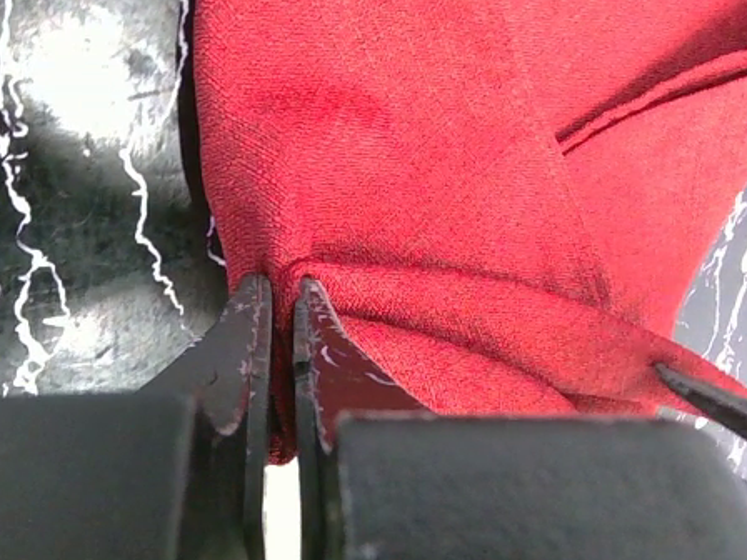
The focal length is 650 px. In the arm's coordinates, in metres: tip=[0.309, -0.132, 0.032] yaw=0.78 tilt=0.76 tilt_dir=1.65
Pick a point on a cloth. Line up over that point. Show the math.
Cloth: at (507, 39)
Spot straight below the gripper: (289, 291)
Offset right in the picture ~ 0.081 m
Offset up in the picture ~ 0.053 m
Picture right, in the arm's axes = (cos(yaw), sin(yaw)) = (cos(0.78), sin(0.78)) = (0.711, 0.703)
Picture up, in the arm's axes = (-sin(yaw), cos(yaw)) = (-0.703, 0.711)
Move = offset right * picture right + offset up * picture up = 0.081 * (0.711, 0.703) + 0.053 * (-0.703, 0.711) = (0.020, 0.095) m
Target = tip + move = (0.309, -0.132) + (0.020, 0.095) = (0.329, -0.037) m
Distance to move = sqrt(0.020**2 + 0.095**2) = 0.097 m
Lined up before the move (within 0.02 m)? 0.097 >= 0.02, so no
